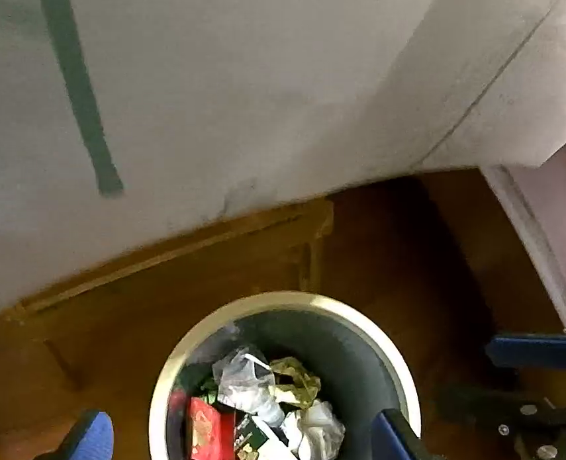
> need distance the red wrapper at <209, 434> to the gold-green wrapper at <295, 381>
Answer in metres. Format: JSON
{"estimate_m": 0.120}
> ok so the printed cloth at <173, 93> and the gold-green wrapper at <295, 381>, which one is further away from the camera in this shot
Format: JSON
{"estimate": "gold-green wrapper"}
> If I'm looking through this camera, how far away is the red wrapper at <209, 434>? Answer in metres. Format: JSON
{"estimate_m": 0.403}
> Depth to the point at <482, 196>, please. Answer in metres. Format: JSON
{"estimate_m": 0.480}
